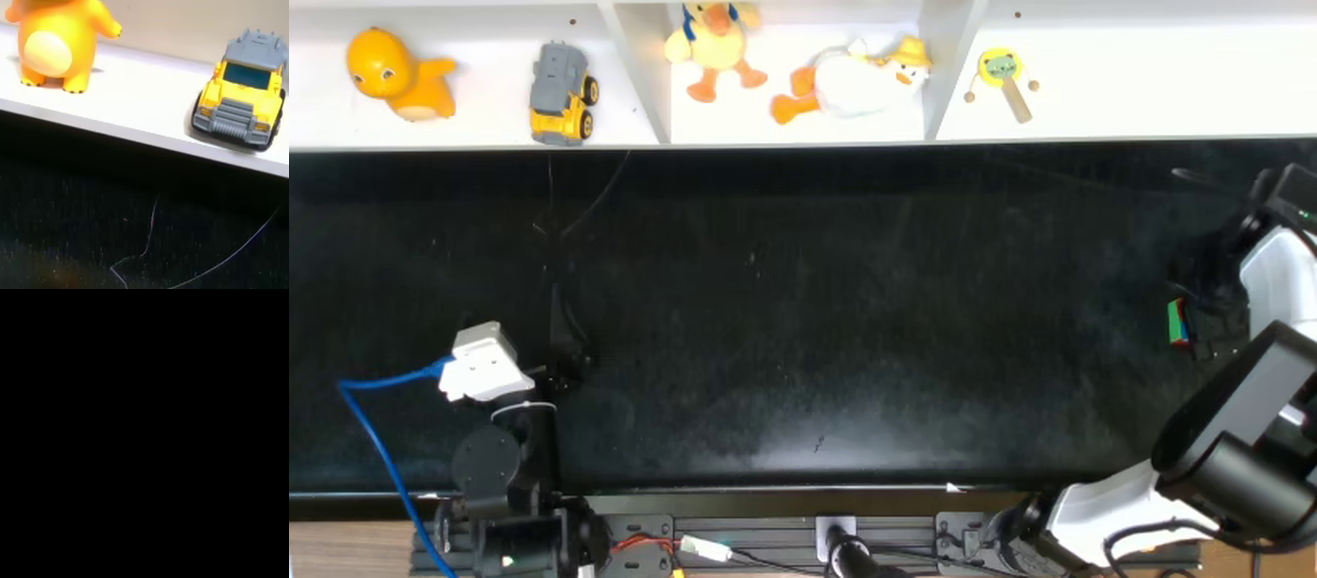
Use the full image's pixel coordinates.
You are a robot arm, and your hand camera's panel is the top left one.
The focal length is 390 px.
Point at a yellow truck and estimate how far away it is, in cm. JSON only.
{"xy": [241, 83], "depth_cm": 28.2}
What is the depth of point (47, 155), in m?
0.422
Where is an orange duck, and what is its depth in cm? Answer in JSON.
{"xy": [58, 23], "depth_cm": 30.4}
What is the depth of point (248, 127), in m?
0.270
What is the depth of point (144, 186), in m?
0.394
